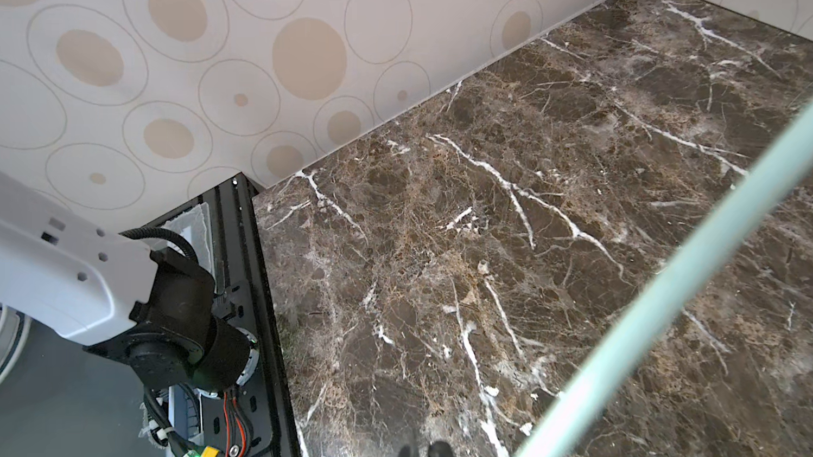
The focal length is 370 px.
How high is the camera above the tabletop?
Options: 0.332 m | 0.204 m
0.332 m

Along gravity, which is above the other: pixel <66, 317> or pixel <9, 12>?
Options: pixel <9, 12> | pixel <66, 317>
pixel <9, 12>

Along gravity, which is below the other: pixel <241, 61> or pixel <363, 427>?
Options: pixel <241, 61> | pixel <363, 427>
pixel <363, 427>

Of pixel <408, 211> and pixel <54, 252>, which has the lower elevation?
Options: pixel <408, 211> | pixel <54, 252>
pixel <408, 211>

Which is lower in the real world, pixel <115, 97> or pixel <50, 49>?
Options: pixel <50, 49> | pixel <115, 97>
pixel <115, 97>

